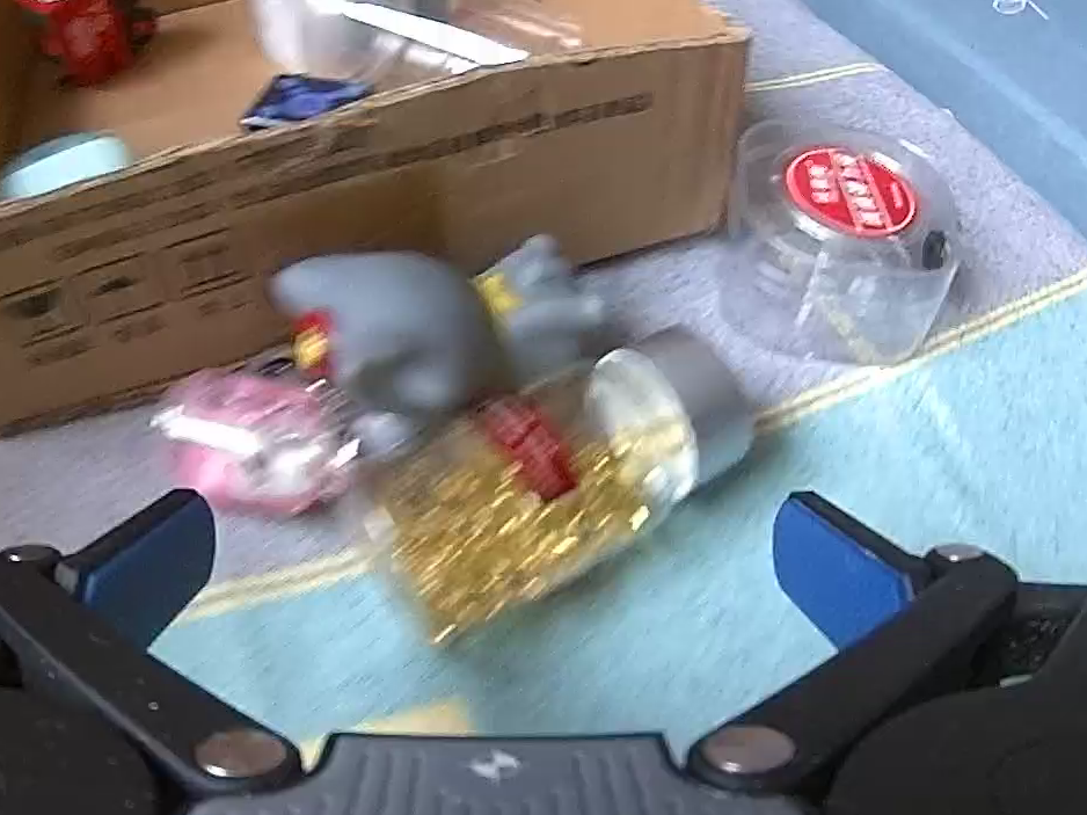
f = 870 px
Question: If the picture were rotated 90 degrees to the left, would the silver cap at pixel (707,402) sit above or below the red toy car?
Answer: above

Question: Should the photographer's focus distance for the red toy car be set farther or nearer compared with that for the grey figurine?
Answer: farther

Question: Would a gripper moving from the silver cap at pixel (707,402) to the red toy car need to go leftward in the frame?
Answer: yes

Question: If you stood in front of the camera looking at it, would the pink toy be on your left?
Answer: no

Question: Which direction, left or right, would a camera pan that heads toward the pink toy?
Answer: left

